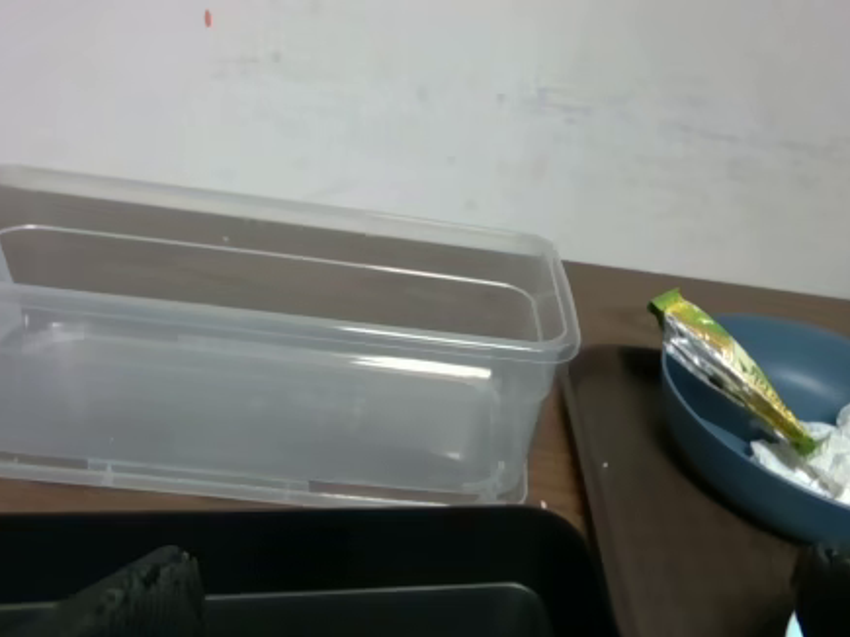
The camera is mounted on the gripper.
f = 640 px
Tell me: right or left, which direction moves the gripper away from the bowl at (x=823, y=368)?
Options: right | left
left
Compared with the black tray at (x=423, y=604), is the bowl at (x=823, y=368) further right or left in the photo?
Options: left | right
right
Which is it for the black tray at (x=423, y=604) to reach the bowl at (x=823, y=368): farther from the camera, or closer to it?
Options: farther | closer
farther
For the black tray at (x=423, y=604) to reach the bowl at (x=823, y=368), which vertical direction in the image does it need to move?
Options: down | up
up
